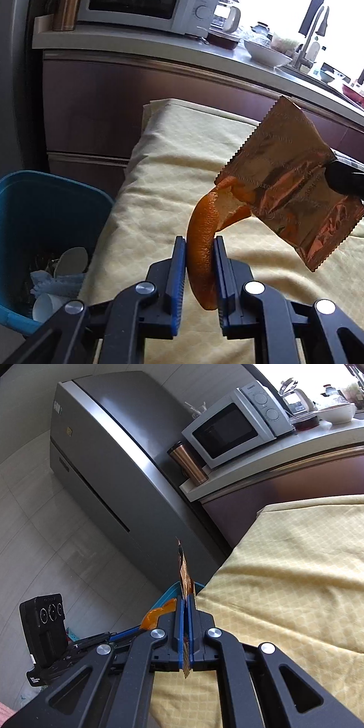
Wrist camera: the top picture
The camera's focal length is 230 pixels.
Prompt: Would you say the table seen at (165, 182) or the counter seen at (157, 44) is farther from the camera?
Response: The counter

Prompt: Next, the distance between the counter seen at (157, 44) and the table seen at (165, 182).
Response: 412 millimetres

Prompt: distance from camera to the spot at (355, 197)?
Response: 132 millimetres

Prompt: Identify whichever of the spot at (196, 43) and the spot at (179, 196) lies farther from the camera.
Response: The spot at (196, 43)

